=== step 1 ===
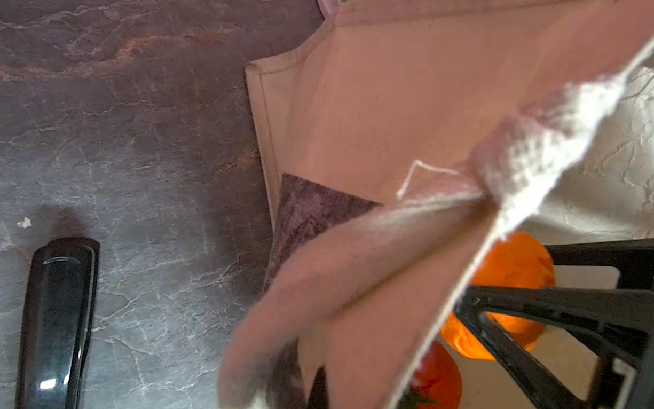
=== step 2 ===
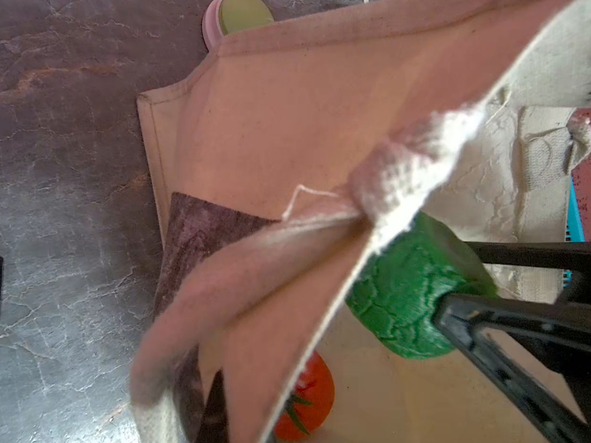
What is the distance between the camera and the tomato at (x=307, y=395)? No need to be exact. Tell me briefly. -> Estimated at 27 centimetres.
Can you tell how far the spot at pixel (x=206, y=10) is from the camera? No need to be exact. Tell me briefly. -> Roughly 32 centimetres from the viewpoint.
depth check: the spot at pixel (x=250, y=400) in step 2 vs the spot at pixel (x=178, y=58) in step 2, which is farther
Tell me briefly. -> Farther: the spot at pixel (x=178, y=58) in step 2
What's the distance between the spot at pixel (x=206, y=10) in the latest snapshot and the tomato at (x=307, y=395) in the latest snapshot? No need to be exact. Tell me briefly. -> That's roughly 36 centimetres.
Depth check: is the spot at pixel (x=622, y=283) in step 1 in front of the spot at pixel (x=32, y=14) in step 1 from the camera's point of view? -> Yes.
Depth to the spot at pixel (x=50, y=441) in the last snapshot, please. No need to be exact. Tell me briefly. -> Maybe 21 centimetres.
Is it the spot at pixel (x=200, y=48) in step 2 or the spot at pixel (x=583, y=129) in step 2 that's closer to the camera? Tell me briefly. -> The spot at pixel (x=583, y=129) in step 2 is nearer.
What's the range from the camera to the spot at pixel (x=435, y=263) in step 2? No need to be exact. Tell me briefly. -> It's about 15 centimetres away.
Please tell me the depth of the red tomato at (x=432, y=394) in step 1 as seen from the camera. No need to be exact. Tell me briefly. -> I'd say 27 centimetres.
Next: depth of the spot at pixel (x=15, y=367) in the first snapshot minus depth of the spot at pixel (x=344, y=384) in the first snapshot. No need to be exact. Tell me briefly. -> Roughly 15 centimetres farther from the camera.
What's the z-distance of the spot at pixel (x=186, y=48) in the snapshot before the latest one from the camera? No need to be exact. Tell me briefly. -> 28 centimetres from the camera.
